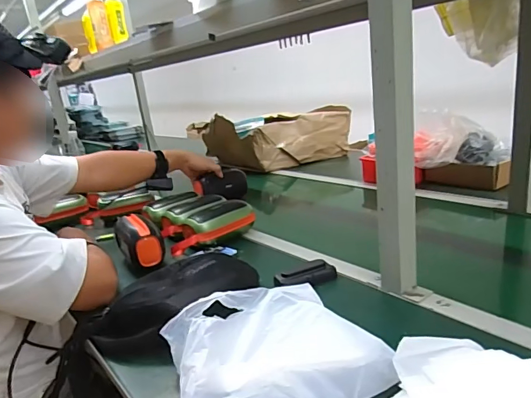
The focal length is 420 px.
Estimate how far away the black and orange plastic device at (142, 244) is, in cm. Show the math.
Edges: (129, 214), (152, 271)
Actual size ≈ 12.9 cm
Apparent size = sqrt((152 - 129)^2 + (271 - 214)^2) = 61 px
Depth = focal length * actual size / apparent size = 420 * 12.9 / 61 = 88.8 cm
